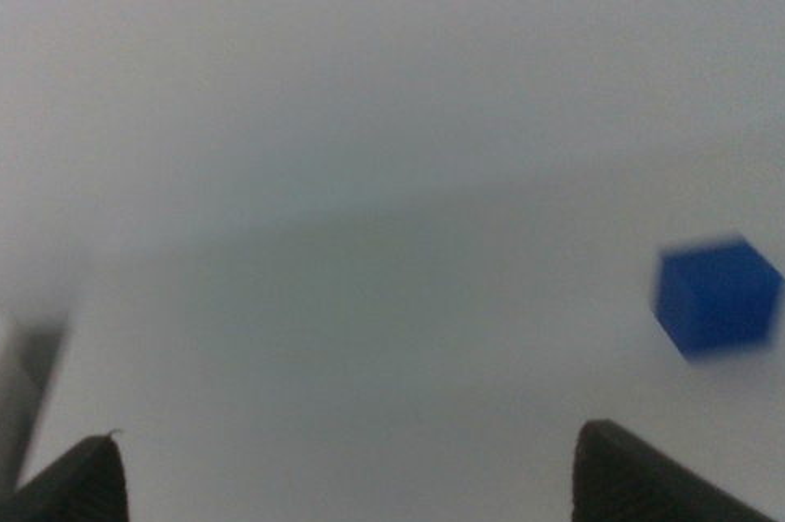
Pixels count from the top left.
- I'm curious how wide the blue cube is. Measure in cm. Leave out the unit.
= 6.8
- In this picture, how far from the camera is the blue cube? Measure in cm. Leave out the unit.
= 38.4
